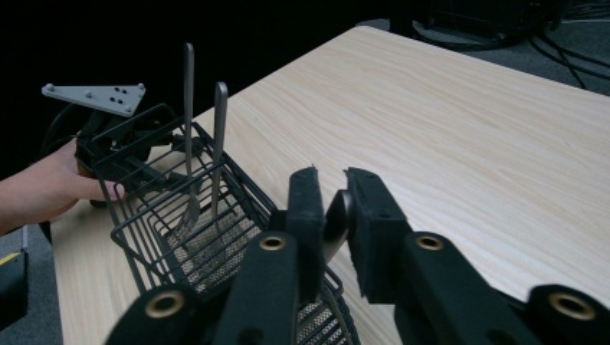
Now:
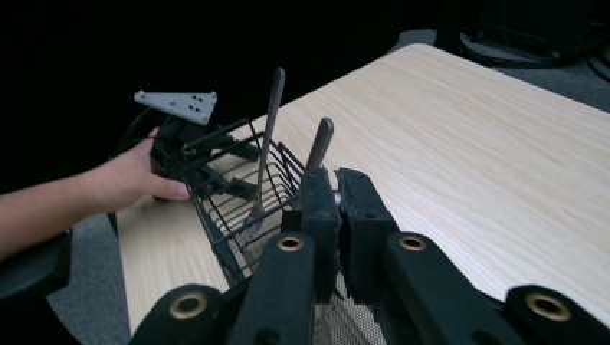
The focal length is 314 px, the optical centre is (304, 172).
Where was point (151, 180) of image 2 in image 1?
[78, 182]
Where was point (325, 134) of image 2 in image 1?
[220, 100]
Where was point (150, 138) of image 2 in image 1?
[75, 137]
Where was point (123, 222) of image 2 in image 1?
[57, 233]
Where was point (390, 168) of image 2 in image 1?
[335, 148]
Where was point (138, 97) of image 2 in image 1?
[46, 90]
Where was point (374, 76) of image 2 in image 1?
[319, 61]
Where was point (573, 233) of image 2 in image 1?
[510, 191]
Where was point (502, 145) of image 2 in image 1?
[443, 115]
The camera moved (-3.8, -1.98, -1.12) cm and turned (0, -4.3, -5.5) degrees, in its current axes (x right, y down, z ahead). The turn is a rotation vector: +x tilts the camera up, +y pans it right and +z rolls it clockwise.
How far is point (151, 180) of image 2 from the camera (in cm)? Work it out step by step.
Match in image 1: (78, 182)
Lens distortion: small
Without the rotation = (78, 182) rotated by (0, 4.3, 5.5) degrees = (112, 162)
Disparity in x = 112 - 151 = -39 px
Pixels from centre = 112 - 304 = -192 px
Depth = (focal length * move right - pixels from centre * move ahead) / disparity = (314 * (-3.8) - (-192) * (-1.12)) / (-39) = (-1193.2 - 215.04) / (-39) = -1408.24 / (-39) = 36.1 cm
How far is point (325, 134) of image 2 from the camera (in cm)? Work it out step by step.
Match in image 1: (220, 100)
Lens distortion: small
Without the rotation = (220, 100) rotated by (0, 4.3, 5.5) degrees = (252, 95)
Disparity in x = 252 - 325 = -73 px
Pixels from centre = 252 - 304 = -52 px
Depth = (focal length * move right - pixels from centre * move ahead) / disparity = (314 * (-3.8) - (-52) * (-1.12)) / (-73) = (-1193.2 - 58.24) / (-73) = -1251.44 / (-73) = 17.1 cm
